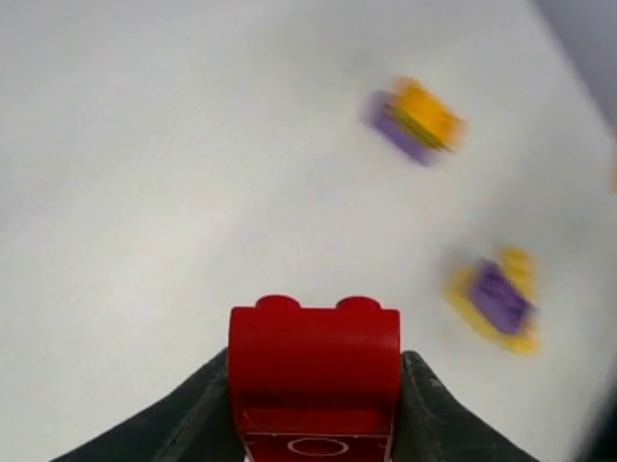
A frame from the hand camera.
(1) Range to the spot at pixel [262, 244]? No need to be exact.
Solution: Approximately 440 mm.
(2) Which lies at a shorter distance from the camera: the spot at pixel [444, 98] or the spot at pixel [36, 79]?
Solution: The spot at pixel [36, 79].
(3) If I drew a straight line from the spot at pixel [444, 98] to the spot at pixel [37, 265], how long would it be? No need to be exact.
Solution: Approximately 380 mm.
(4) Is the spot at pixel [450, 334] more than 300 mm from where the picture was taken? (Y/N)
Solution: Y.
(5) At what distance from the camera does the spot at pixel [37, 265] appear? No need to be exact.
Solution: Approximately 361 mm.
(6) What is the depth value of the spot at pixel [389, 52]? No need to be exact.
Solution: Approximately 560 mm.
